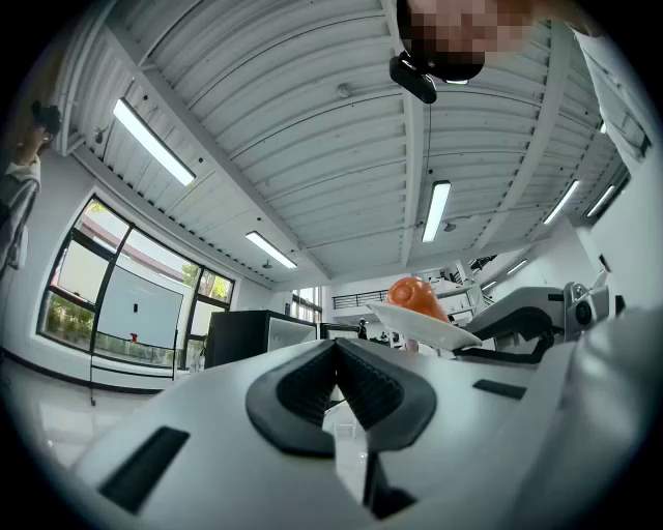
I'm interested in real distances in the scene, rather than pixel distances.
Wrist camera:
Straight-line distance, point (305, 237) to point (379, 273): 208 centimetres.
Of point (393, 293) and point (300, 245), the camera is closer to point (393, 293).
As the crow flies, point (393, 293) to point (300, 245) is 279 centimetres.
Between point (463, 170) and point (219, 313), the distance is 277 centimetres.
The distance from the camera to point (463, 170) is 149 centimetres.
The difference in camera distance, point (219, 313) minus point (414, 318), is 46 centimetres.
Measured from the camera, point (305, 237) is 275 centimetres away.
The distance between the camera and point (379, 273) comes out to 377 centimetres.
